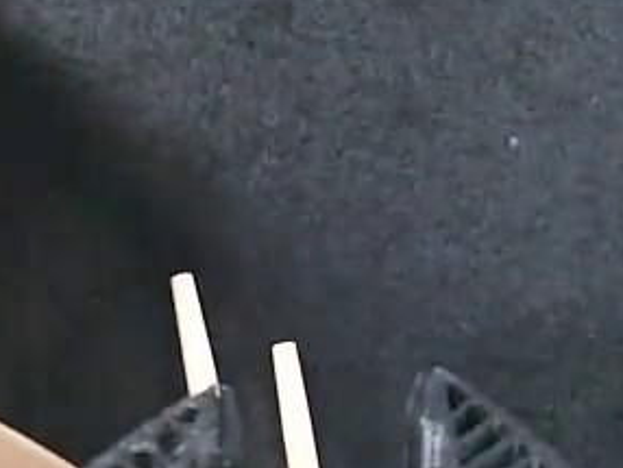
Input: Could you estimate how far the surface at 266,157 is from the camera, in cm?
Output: 19.7 cm.
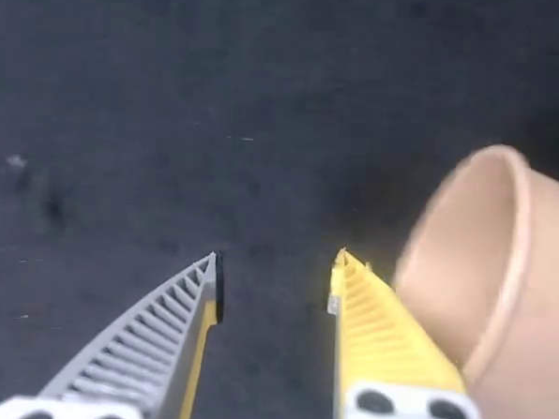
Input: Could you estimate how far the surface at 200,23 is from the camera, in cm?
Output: 17.8 cm.
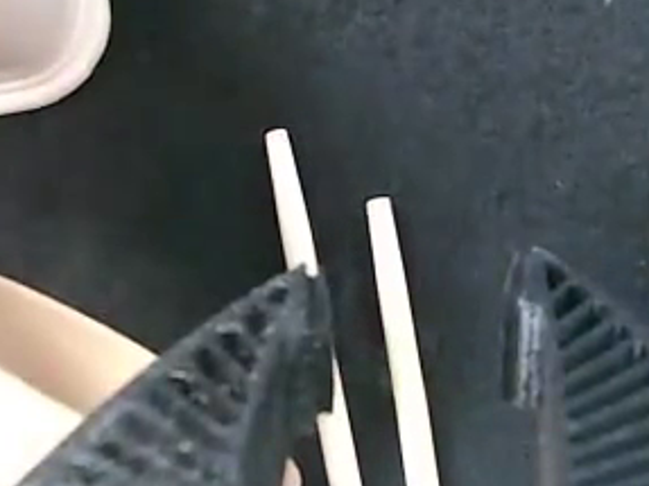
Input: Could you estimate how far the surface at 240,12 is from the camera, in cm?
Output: 20.6 cm.
